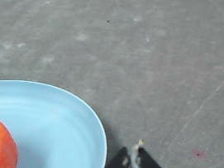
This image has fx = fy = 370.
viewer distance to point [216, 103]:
13.7 in
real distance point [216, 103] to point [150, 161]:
9.7 in
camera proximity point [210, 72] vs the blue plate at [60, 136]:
The blue plate at [60, 136]
